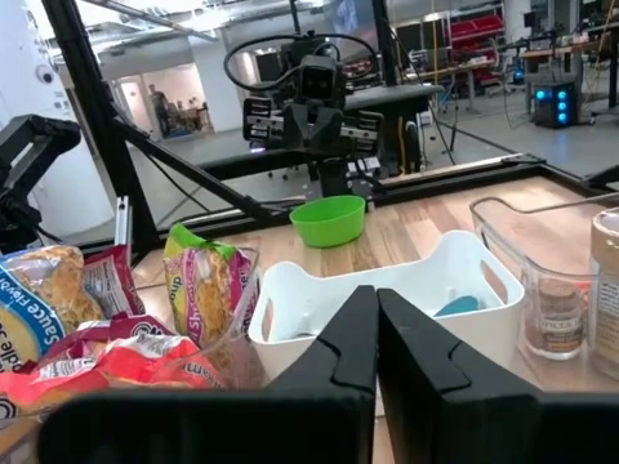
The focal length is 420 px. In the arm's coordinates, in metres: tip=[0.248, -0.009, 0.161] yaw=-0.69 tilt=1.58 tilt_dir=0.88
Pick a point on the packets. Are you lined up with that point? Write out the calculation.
Packets: pixel (41, 335)
Where the gripper would land if lowered vertically: below the picture
Offset right in the picture ~ -0.246 m
Offset up in the picture ~ 0.165 m
Picture right, in the arm's axes = (cos(yaw), sin(yaw)) = (cos(-0.69), sin(-0.69)) = (0.771, -0.637)
Picture up, in the arm's axes = (-sin(yaw), cos(yaw)) = (0.637, 0.771)
Move = offset right * picture right + offset up * picture up = -0.246 * (0.771, -0.637) + 0.165 * (0.637, 0.771) = (-0.085, 0.284) m
New position = tip + move = (0.248, -0.009) + (-0.085, 0.284) = (0.163, 0.275) m
Length of the move = sqrt((-0.085)**2 + 0.284**2) = 0.296 m
Lined up (within 0.02 m)? 0.296 >= 0.02, so no
